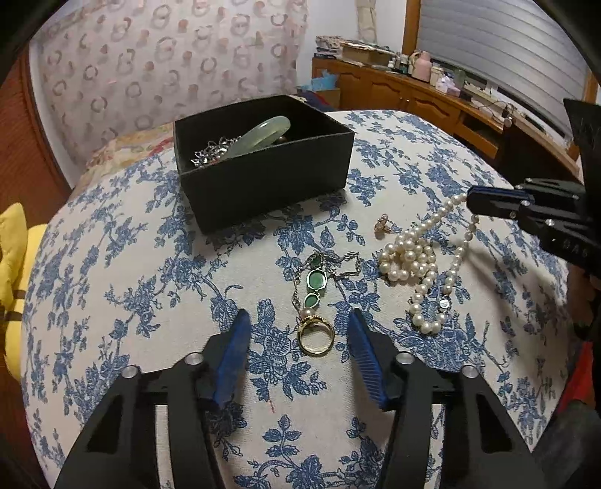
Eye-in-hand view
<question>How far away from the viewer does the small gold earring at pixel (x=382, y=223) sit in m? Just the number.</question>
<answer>0.17</answer>
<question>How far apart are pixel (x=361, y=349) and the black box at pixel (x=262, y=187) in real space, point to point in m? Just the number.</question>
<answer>0.12</answer>
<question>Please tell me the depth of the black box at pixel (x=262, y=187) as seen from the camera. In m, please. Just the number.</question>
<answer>0.16</answer>
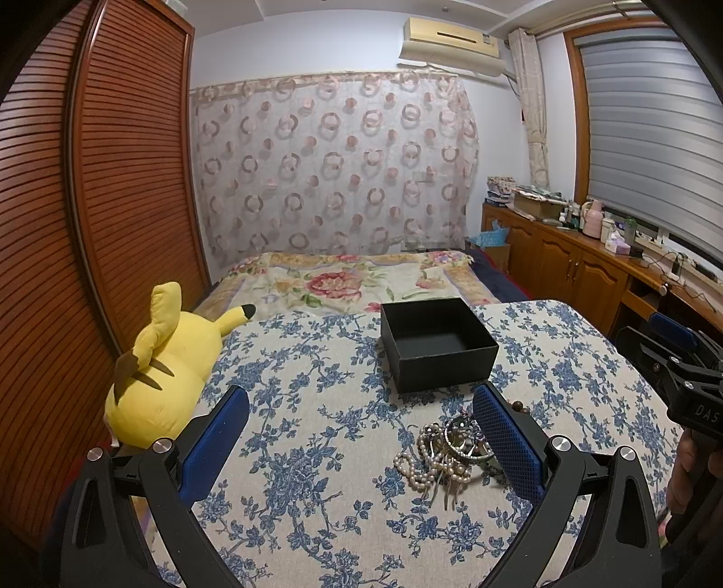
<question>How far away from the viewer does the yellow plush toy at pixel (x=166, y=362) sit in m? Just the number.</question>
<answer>0.50</answer>
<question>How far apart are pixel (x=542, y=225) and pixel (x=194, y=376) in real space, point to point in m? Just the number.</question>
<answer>1.96</answer>
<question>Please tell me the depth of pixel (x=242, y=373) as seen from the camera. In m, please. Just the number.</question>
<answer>0.36</answer>
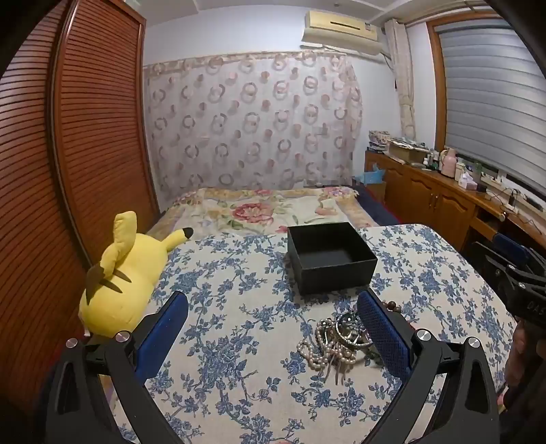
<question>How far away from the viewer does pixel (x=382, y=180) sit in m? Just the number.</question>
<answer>1.88</answer>
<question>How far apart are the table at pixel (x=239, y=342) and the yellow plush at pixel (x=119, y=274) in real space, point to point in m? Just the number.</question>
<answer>0.46</answer>
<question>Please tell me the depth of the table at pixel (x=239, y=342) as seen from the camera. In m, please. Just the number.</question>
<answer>0.25</answer>
